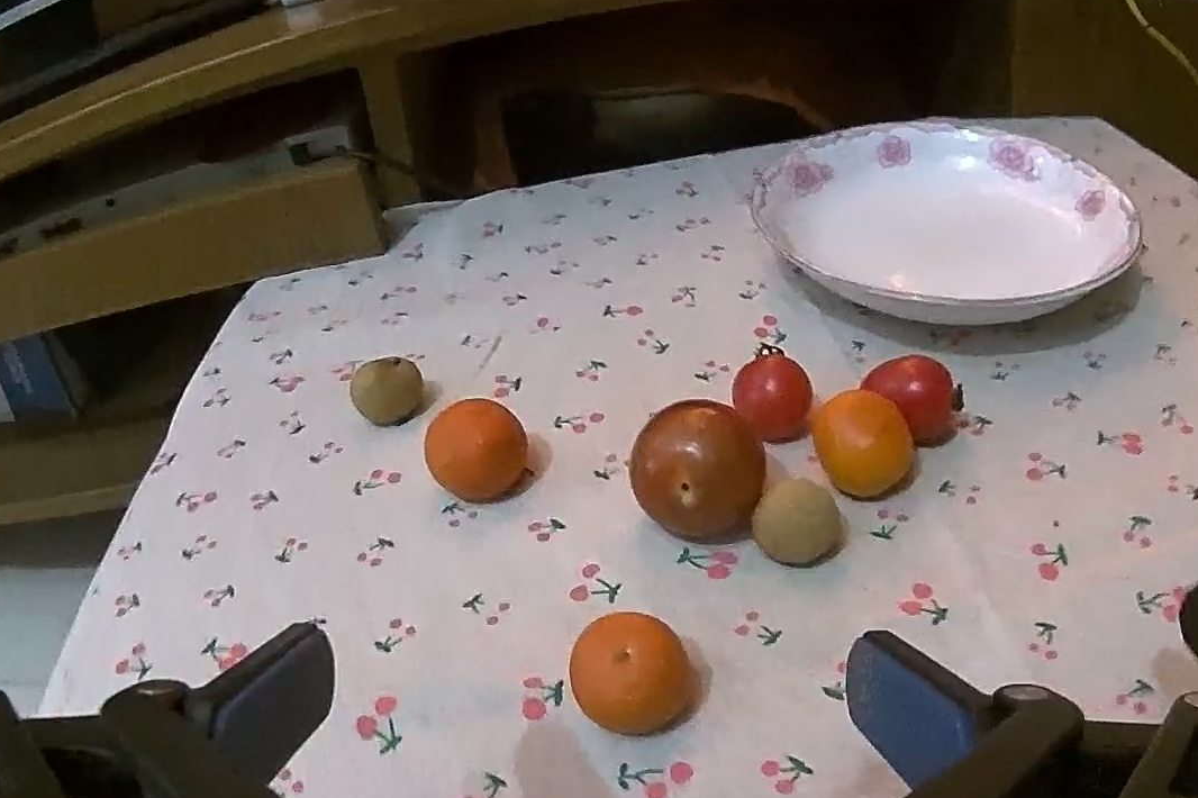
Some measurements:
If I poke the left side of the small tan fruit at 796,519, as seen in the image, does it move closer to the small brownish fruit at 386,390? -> no
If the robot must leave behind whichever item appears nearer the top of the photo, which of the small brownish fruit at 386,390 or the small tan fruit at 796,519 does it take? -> the small tan fruit
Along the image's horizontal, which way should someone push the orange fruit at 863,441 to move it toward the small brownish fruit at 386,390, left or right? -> left
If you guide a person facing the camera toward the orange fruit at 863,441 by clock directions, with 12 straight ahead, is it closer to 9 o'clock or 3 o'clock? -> 9 o'clock
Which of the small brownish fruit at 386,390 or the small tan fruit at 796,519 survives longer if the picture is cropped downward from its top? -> the small tan fruit
